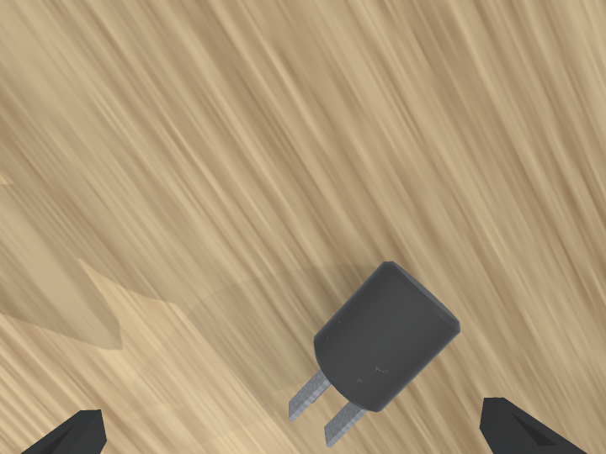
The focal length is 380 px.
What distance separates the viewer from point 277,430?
0.398ft

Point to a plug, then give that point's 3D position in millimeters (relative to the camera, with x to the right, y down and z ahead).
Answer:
(376, 346), at (17, 28, 88)

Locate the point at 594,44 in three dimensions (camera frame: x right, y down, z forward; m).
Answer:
(0.076, -0.048, 0.099)

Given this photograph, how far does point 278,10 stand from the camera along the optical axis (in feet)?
0.31

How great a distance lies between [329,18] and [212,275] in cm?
7.5

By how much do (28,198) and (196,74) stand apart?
5.7cm

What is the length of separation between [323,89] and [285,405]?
0.10m

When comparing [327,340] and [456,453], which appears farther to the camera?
[456,453]

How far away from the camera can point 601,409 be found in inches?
4.90

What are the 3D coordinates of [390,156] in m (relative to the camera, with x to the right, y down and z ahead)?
(0.024, -0.019, 0.103)

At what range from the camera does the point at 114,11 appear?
0.09m

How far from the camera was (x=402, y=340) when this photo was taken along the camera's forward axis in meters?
0.09

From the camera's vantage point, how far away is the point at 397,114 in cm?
10.1

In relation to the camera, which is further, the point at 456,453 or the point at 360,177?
the point at 456,453

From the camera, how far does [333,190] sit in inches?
4.11

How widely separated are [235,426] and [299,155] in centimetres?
8.7

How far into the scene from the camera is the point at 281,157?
0.10 m
